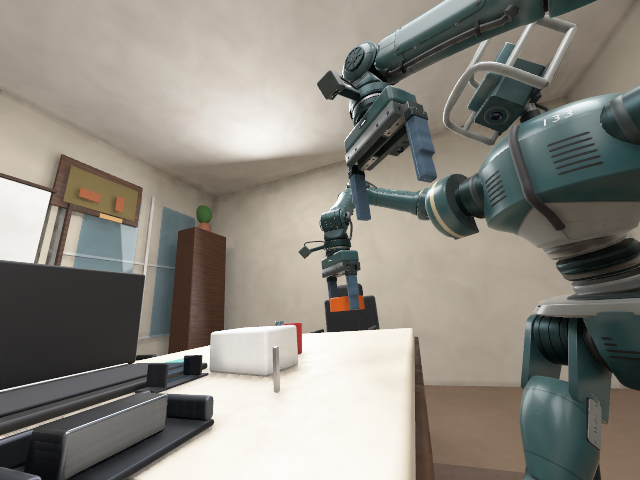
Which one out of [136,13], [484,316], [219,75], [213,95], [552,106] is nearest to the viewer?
[136,13]

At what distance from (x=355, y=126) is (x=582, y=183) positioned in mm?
393

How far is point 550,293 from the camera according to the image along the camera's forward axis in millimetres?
2418

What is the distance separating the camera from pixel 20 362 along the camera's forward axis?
22.02 inches

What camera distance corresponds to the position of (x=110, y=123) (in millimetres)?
2611

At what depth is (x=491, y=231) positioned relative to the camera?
2.73 metres

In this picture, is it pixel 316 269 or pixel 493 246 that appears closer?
pixel 493 246

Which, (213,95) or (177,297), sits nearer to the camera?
(213,95)

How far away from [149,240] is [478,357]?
4099 millimetres

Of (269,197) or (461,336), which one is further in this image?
(269,197)

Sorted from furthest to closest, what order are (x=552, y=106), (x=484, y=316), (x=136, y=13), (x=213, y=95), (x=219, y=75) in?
1. (x=552, y=106)
2. (x=484, y=316)
3. (x=213, y=95)
4. (x=219, y=75)
5. (x=136, y=13)

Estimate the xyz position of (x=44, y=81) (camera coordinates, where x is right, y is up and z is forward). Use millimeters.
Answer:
(-2418, 1391, 2117)

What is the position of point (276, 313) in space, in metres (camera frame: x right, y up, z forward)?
(-0.619, -1.046, 3.431)

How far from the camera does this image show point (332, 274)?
57.8 cm

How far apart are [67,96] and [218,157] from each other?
57.10 inches

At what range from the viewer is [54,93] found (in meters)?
2.23

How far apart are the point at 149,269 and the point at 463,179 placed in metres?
3.61

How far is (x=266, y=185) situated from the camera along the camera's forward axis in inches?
158.99

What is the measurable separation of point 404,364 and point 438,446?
1.50 metres

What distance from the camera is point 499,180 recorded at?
50.9cm

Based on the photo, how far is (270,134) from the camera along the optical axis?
117.15 inches

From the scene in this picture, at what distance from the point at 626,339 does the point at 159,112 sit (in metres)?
3.42

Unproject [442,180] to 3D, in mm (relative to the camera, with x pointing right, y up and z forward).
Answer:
(337, 164, 664)
